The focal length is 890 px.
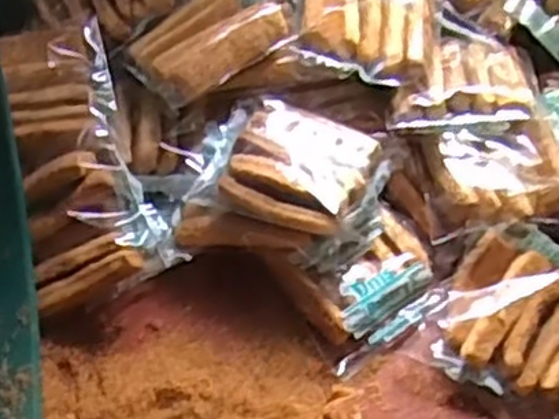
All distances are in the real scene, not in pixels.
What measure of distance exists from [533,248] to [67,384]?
0.272 metres

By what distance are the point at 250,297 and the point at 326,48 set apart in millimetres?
155

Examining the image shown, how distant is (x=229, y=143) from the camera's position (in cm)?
52.2

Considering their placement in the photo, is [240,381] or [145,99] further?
[145,99]

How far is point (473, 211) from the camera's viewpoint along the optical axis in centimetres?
52.3

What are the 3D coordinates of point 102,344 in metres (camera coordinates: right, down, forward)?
(-0.101, 0.077, 0.498)

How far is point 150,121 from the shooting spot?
0.534 meters

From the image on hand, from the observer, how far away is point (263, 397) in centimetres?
48.5

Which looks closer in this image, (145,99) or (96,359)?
(96,359)

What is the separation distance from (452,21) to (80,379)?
0.329m

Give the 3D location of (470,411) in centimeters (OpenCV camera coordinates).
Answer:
(10.2, 10.9, 49.1)

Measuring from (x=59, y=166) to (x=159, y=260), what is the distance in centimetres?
7.7

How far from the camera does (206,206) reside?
512 millimetres

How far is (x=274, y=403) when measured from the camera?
19.01 inches

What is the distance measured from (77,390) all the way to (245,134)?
0.174m

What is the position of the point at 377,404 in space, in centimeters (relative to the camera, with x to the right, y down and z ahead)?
(5.2, 10.5, 48.6)

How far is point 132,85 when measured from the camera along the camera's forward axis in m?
0.552

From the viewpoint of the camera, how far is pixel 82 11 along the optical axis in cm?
56.2

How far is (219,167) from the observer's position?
0.511 meters

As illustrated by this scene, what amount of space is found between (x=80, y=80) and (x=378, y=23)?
18.5 centimetres
